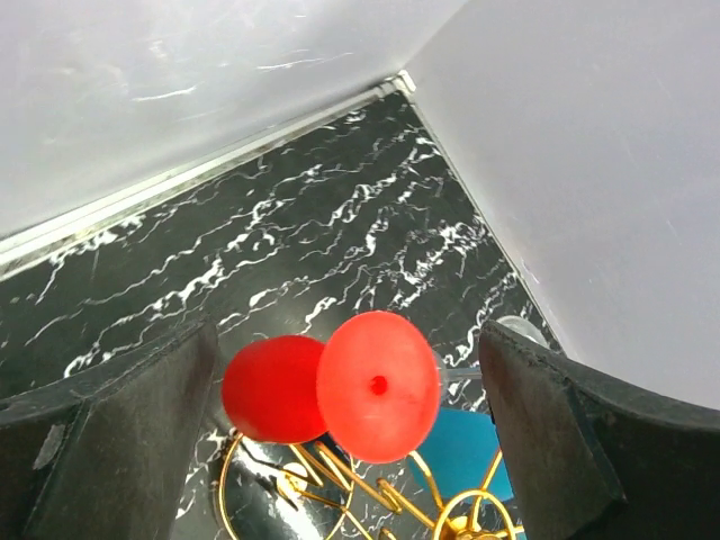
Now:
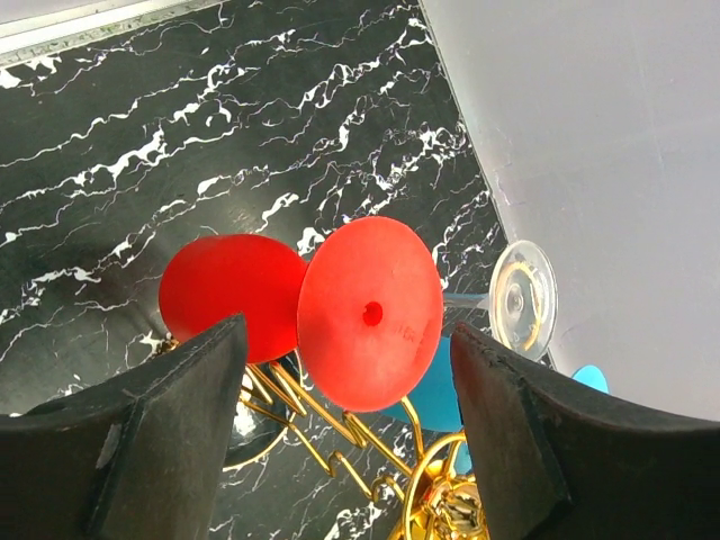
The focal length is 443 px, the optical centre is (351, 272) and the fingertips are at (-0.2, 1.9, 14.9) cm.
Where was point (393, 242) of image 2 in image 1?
[391, 325]
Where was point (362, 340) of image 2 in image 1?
[372, 407]
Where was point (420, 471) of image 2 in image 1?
[441, 522]
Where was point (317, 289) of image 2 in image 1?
[331, 369]
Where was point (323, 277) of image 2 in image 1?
[335, 359]
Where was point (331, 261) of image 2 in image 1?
[341, 346]
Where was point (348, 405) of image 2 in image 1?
[364, 459]
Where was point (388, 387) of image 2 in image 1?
[398, 443]
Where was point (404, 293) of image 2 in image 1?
[404, 366]
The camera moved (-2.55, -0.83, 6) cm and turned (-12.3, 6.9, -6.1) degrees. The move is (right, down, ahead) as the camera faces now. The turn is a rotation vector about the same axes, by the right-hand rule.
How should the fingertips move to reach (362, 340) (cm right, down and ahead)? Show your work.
In image 1: (372, 407)
Lens distortion: small
With the camera's turn undone = (372, 407) rotated by (12.3, -6.9, 6.1) degrees = (310, 307)
Parallax in x = 310 - 362 = -52 px
Pixels from centre = 310 - 351 = -41 px
Depth = (focal length · move right - pixels from centre · move ahead) / parallax = (443 · (-2.55) - (-41) · 6) / (-52) = (-1129.65 - (-246)) / (-52) = -883.65 / (-52) = 17.0 cm
Right of the camera = (x - centre x) · depth / focal length = (362 - 351) · 17.0 / 443 = 0.4 cm
Down from the camera = (y - centre y) · depth / focal length = (340 - 272) · 17.0 / 443 = 2.6 cm
From the fingertips = (right, down, depth) - fingertips = (0.4, 2.6, 17.0) - (-0.2, 1.9, 14.9) = (0.6, 0.7, 2.1) cm
If I closed now, would that point be between the fingertips? no
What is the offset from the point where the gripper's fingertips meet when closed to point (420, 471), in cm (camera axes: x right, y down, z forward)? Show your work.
In image 1: (441, 522)
Lens distortion: small
With the camera's turn undone = (441, 522) rotated by (12.3, -6.9, 6.1) degrees = (361, 411)
Parallax in y = 411 - 471 = -60 px
Pixels from centre = 411 - 272 = 139 px
Depth = (focal length · move down - pixels from centre · move ahead) / parallax = (443 · (-0.83) - 139 · 6) / (-60) = (-367.69 - 834) / (-60) = -1201.69 / (-60) = 20.0 cm
Right of the camera = (x - centre x) · depth / focal length = (420 - 351) · 20.0 / 443 = 3.1 cm
Down from the camera = (y - centre y) · depth / focal length = (471 - 272) · 20.0 / 443 = 9.0 cm
From the fingertips = (right, down, depth) - fingertips = (3.1, 9.0, 20.0) - (-0.2, 1.9, 14.9) = (3.3, 7.1, 5.1) cm
If I closed now, would that point be between the fingertips? no
